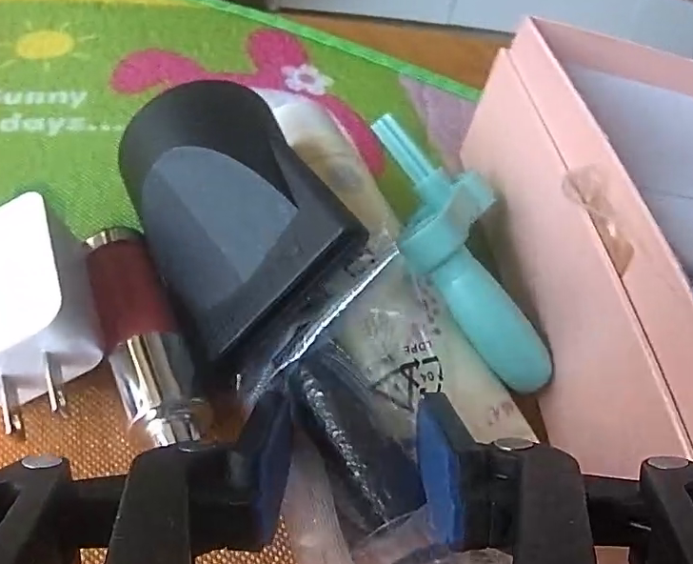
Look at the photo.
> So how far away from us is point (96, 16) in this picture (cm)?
29.9 cm.
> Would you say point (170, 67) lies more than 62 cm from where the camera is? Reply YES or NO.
NO.
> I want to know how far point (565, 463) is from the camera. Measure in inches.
3.7 in.
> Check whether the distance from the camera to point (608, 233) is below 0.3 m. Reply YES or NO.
YES.
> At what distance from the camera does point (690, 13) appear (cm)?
185.5 cm.
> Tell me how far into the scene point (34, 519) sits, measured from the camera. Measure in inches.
3.0 in.
